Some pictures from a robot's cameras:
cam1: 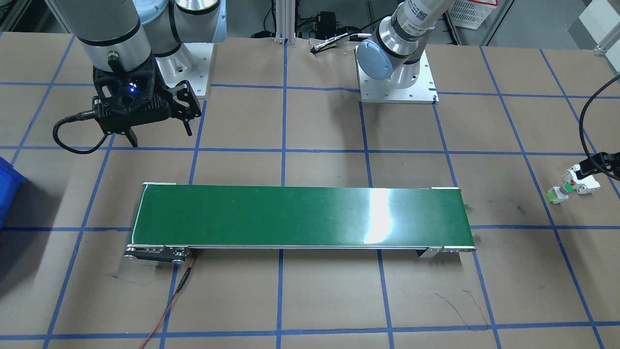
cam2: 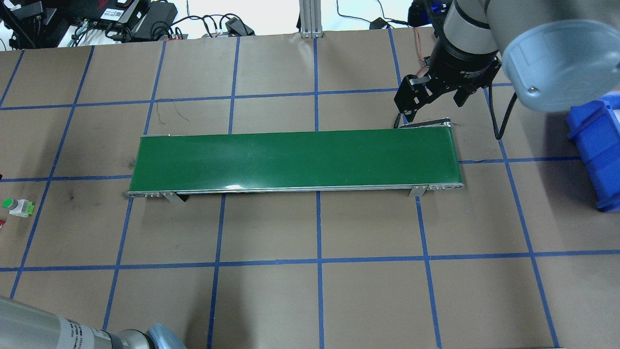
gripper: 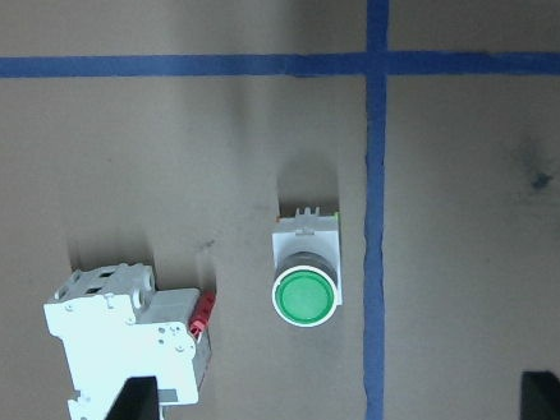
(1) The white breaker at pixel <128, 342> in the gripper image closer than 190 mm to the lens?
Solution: No.
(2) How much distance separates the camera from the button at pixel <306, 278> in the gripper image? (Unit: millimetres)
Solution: 245 mm or so.
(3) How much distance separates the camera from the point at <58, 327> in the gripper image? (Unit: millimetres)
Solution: I'd estimate 274 mm.
